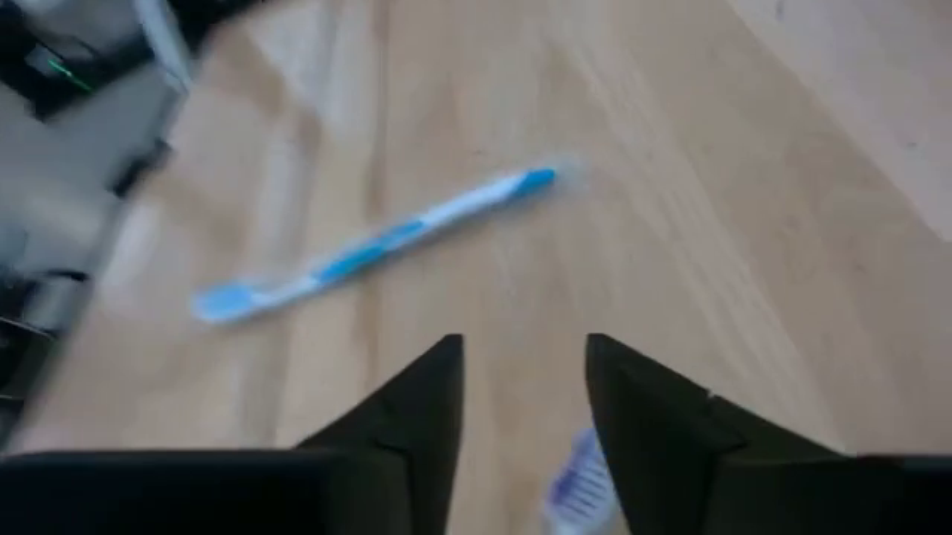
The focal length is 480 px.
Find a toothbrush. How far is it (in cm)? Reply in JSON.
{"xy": [235, 299], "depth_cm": 23.8}
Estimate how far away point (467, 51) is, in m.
0.302
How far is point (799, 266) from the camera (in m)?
0.150
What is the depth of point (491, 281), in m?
0.195
